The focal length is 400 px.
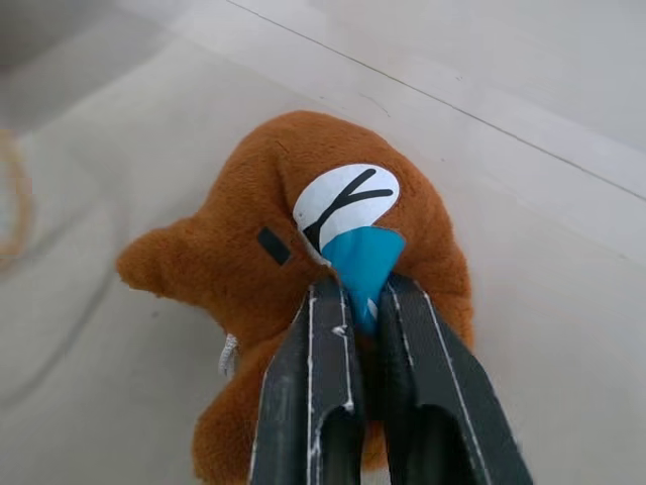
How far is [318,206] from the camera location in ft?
0.325

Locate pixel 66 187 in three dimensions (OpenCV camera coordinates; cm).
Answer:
(-9.5, -2.1, 14.9)

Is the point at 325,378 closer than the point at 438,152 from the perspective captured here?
Yes

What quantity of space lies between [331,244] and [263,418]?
4.5 cm

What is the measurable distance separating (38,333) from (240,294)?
7.1 centimetres

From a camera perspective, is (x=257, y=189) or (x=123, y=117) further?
(x=123, y=117)

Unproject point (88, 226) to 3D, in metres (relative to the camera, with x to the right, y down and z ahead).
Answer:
(-0.082, -0.006, 0.142)

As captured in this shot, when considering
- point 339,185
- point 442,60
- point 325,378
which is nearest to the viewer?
point 325,378

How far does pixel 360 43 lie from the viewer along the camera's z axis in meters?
0.197

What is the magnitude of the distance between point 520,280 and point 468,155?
58 millimetres

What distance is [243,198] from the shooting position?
108mm

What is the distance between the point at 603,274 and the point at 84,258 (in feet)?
0.592

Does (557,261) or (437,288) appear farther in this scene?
(557,261)

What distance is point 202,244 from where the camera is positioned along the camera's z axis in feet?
0.352

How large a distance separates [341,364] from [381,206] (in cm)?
4.4

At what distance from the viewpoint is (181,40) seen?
0.635 ft

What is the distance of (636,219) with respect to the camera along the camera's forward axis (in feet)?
0.493

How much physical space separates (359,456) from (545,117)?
17.5cm

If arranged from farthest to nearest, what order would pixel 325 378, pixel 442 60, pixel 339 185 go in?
pixel 442 60 > pixel 339 185 > pixel 325 378

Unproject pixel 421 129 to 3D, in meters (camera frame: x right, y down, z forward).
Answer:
(0.045, -0.049, 0.170)

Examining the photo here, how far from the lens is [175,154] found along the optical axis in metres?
0.159

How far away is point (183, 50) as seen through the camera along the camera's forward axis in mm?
190

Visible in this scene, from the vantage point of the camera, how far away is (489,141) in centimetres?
16.8
